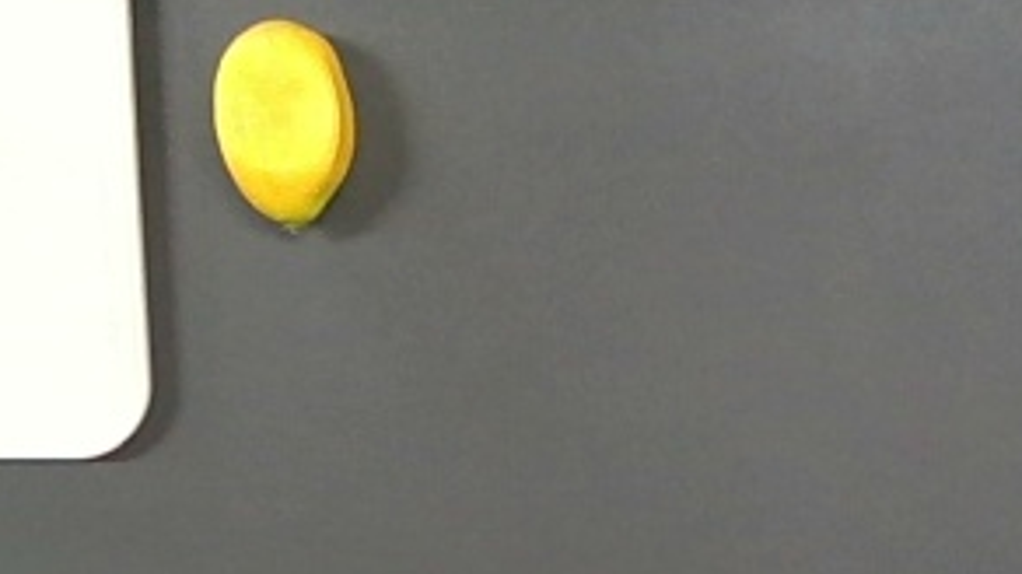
Prompt: Compared with 9 centimetres, is the lemon wider?
A: Yes
B: No
Response: B

Prompt: In this wrist photo, which way must the lemon be shifted sideways to sit at the horizontal centre?
A: left
B: right
Response: B

